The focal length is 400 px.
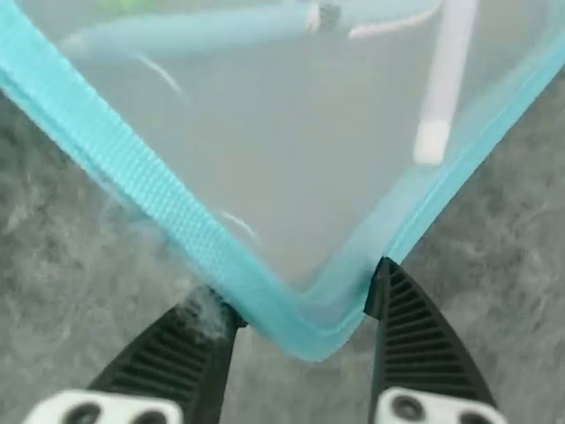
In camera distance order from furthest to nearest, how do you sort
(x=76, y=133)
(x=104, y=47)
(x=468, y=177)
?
(x=468, y=177)
(x=104, y=47)
(x=76, y=133)

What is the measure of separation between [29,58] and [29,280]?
12.4 cm

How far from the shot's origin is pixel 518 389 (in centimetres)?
20.0

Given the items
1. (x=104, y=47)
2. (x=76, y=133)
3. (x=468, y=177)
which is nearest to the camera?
(x=76, y=133)

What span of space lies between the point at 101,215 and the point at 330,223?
0.101m

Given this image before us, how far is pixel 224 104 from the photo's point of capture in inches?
6.41

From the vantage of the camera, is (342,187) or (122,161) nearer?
(122,161)

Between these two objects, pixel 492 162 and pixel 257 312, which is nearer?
pixel 257 312

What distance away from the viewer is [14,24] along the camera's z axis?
87 millimetres

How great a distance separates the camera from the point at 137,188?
0.314ft

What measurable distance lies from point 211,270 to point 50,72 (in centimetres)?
5.8

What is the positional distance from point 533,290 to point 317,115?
0.136m

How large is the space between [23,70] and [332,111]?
115 millimetres

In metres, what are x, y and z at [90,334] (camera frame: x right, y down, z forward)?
(-0.091, 0.055, 0.182)

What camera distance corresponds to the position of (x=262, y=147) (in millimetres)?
166

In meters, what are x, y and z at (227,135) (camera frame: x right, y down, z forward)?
(-0.026, -0.031, 0.163)

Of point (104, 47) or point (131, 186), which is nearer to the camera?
point (131, 186)

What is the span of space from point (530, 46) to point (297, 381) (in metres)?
0.189

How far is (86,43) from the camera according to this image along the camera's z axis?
0.499ft

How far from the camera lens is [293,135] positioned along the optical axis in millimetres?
168

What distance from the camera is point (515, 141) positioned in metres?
0.187

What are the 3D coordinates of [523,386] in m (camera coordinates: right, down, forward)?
(0.117, 0.087, 0.200)

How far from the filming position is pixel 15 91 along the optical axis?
89mm
